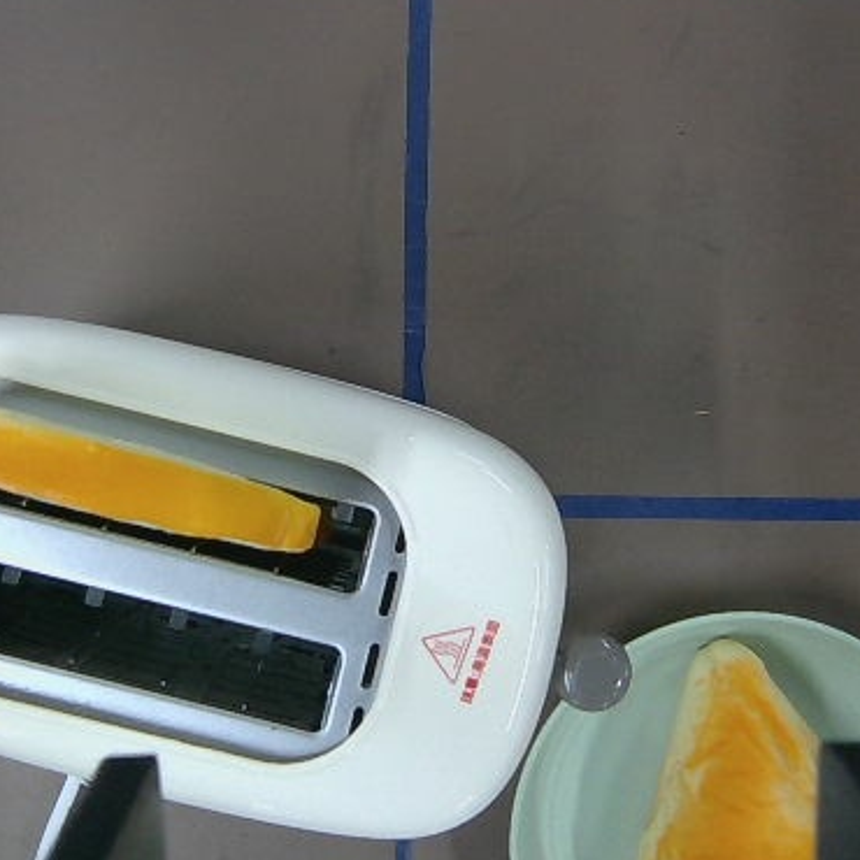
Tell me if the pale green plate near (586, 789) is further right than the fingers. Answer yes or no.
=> yes
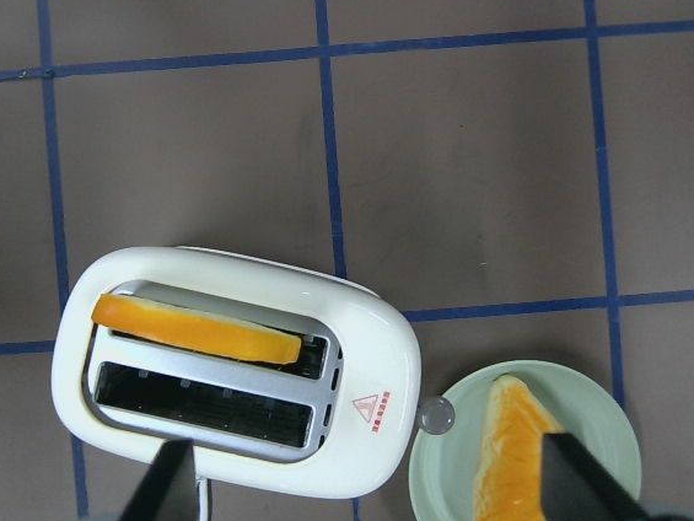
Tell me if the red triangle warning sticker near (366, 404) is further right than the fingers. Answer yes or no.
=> yes
